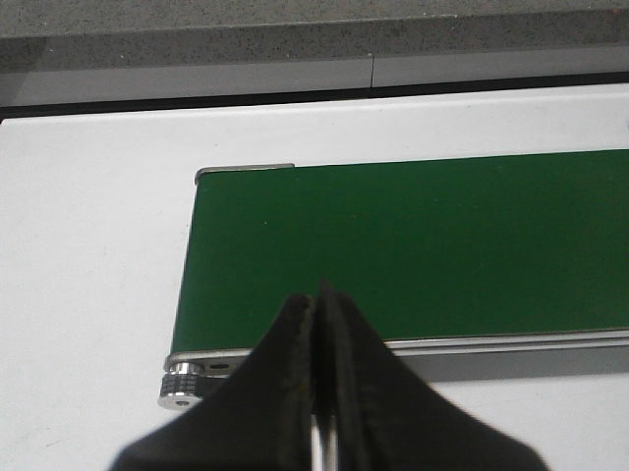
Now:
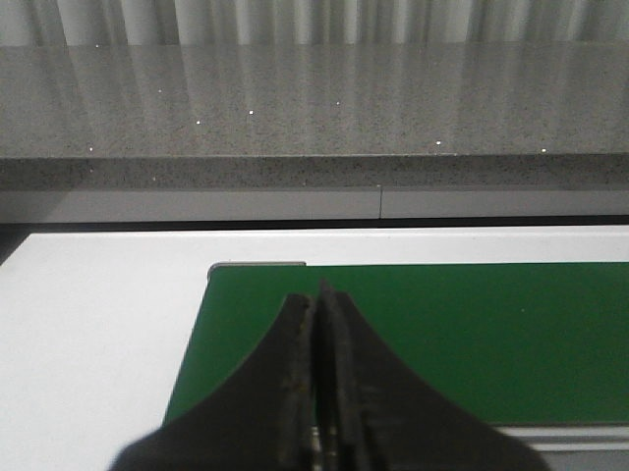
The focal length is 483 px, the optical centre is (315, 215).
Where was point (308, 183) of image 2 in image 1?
[292, 54]
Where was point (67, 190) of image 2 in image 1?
[28, 72]
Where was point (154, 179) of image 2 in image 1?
[122, 56]
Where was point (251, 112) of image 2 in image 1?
out of view
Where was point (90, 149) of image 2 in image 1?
[45, 24]
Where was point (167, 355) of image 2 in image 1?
[167, 254]
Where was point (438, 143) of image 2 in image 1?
[438, 1]
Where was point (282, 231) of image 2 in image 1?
[268, 106]
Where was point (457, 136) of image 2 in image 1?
out of view
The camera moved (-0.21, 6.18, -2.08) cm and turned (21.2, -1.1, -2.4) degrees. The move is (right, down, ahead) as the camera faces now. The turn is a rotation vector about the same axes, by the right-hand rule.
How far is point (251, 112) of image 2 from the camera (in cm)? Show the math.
In image 1: out of view, so can't triangulate
Estimated depth ≈ 64.9 cm
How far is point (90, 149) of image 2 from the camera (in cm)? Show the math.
In image 1: (45, 24)
Lens distortion: small
Corrected for the turn = (45, 24) rotated by (-21.2, 1.1, 2.4) degrees = (80, 203)
Parallax in y = 203 - 149 = 54 px
Pixels from centre = 203 - 215 = -12 px
Depth = (focal length · move down - pixels from centre · move ahead) / parallax = (483 · 6.18 - (-12) · (-2.08)) / 54 = (2984.94 - 24.96) / 54 = 2959.98 / 54 = 54.8 cm
